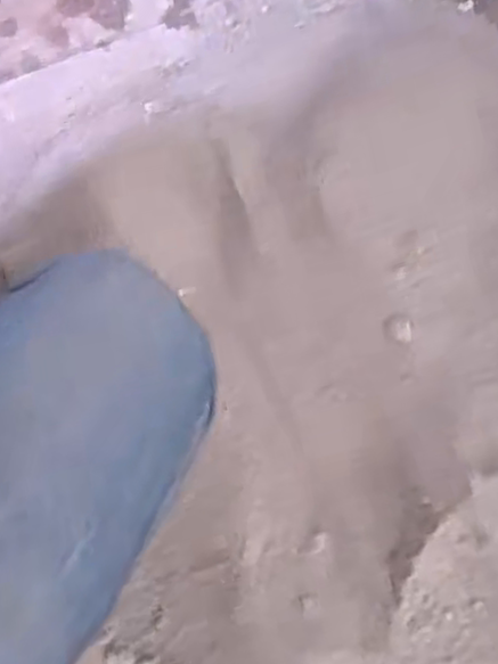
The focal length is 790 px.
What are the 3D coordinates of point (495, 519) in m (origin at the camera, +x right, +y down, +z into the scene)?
(0.183, 0.135, 0.660)

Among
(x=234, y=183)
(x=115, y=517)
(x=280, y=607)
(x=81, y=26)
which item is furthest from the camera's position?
(x=81, y=26)

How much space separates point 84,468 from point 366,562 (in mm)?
321

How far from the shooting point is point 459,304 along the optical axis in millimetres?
718

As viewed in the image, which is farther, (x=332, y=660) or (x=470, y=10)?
(x=470, y=10)

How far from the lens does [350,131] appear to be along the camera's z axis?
69.9cm

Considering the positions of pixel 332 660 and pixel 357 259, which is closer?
pixel 332 660

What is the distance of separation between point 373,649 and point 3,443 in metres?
0.368

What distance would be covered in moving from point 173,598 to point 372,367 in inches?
9.48

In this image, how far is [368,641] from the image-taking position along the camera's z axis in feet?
2.101

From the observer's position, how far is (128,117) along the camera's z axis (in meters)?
0.744

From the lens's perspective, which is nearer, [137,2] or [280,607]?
[280,607]

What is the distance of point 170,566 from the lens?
64.4cm

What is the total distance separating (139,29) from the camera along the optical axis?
2.637ft

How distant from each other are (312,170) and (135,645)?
1.333 feet

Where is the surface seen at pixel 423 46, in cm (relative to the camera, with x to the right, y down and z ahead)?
(16.9, -27.4, 73.5)

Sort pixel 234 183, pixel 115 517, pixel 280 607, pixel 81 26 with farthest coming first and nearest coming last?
pixel 81 26 → pixel 234 183 → pixel 280 607 → pixel 115 517

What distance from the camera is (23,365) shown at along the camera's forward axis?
0.406 meters

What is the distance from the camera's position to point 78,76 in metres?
0.771

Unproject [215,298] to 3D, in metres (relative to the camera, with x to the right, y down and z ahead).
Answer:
(-0.030, -0.031, 0.707)

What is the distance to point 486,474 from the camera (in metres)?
0.671

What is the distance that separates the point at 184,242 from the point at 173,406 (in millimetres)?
297

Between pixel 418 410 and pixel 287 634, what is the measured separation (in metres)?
0.199
